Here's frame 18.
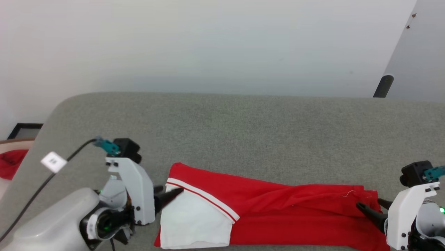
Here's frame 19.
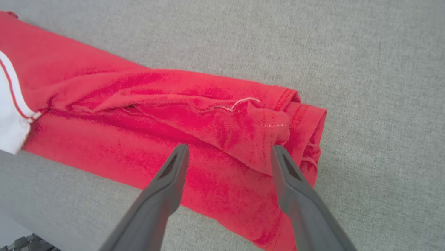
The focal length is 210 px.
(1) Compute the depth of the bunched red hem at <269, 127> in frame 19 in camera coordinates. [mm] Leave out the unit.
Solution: 135
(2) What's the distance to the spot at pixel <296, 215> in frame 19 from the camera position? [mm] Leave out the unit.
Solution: 76
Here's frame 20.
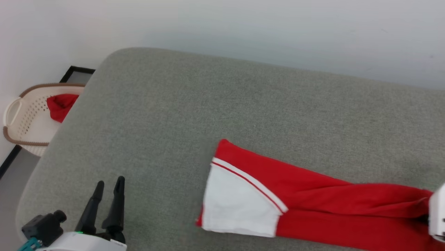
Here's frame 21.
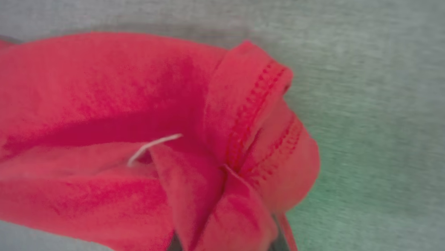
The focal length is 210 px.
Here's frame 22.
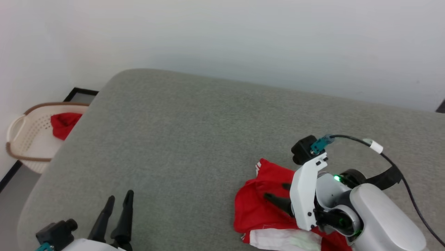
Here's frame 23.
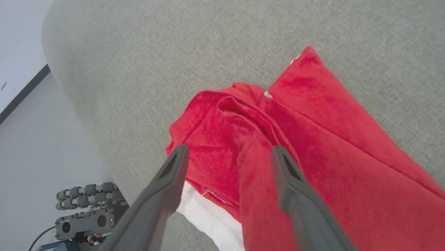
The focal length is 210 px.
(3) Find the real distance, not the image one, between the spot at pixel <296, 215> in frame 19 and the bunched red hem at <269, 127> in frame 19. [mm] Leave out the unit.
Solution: 67
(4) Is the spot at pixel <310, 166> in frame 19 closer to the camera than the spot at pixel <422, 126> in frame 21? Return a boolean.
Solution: false
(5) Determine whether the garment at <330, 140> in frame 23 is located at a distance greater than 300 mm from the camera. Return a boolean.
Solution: false
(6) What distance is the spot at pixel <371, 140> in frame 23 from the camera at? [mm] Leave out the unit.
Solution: 147
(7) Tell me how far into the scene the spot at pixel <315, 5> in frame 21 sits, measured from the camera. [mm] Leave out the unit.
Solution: 85
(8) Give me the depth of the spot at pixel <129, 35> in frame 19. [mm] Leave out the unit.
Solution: 242
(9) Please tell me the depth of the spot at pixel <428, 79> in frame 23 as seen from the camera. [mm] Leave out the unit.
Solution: 159
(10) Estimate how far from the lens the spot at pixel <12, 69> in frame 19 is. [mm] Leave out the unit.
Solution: 231
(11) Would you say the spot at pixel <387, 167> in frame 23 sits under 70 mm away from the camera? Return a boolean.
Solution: false
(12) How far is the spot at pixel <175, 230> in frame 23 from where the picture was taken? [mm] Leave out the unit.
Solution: 213
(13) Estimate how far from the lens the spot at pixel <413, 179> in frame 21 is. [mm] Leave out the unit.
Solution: 90
